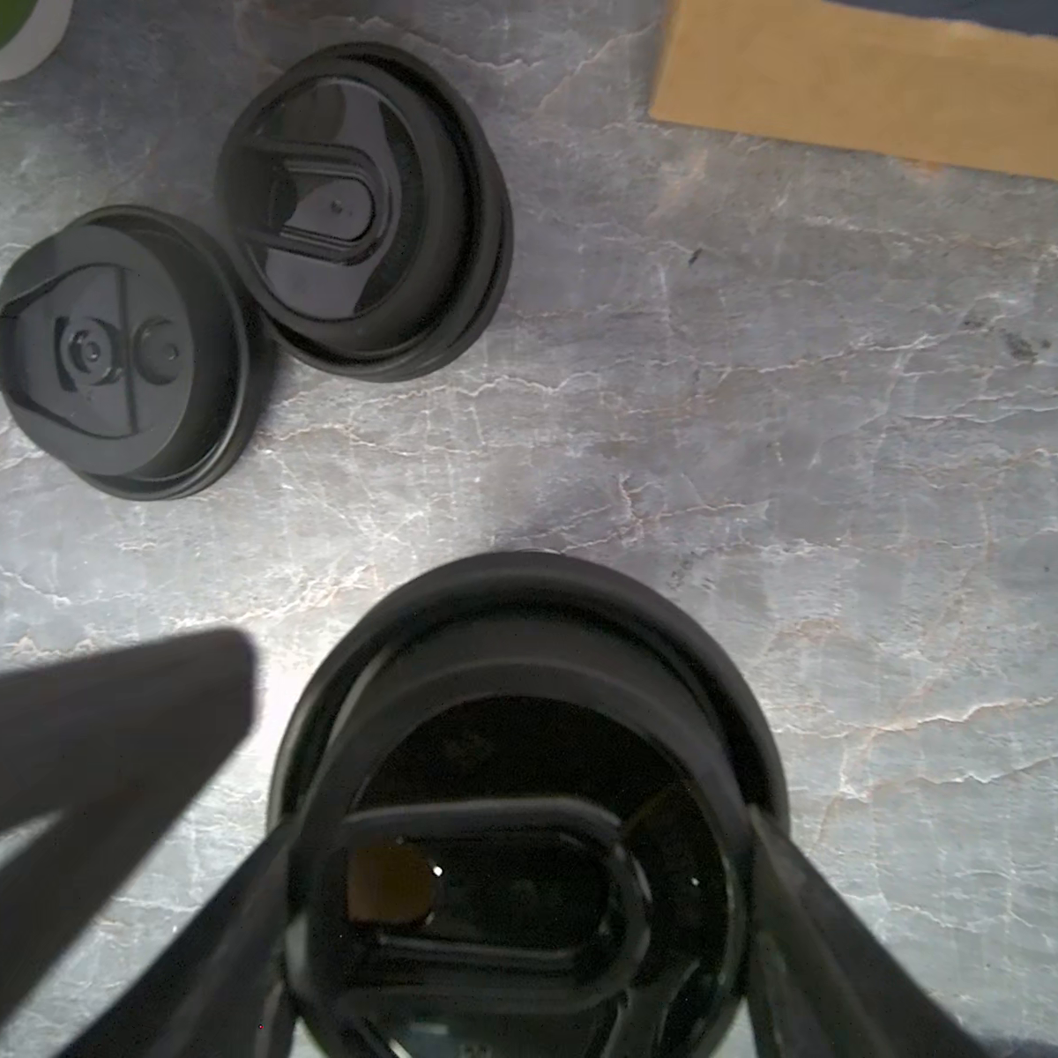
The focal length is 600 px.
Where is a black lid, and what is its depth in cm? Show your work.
Position in the image: (125, 346)
Edge pixels: (17, 423), (238, 297)
Span in pixels = sqrt((238 - 17)^2 + (423 - 297)^2) = 254 px
Physical span ≈ 8.0 cm
Distance = focal length * physical span / span in pixels = 600 * 8.0 / 254 = 18.9 cm
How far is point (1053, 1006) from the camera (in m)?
0.21
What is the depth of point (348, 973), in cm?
8.7
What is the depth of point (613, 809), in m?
0.09
